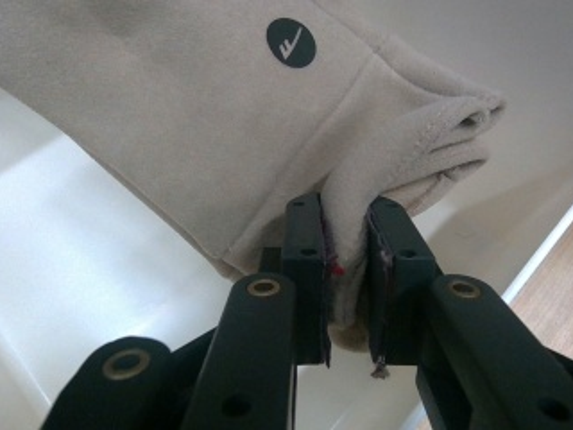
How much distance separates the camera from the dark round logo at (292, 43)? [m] 0.138 m
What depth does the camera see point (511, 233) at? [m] 0.195 m
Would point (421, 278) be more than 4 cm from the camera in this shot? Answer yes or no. yes
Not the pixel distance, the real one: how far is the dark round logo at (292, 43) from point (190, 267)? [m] 0.115 m
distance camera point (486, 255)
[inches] 7.5 in
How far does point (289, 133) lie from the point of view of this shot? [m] 0.133 m
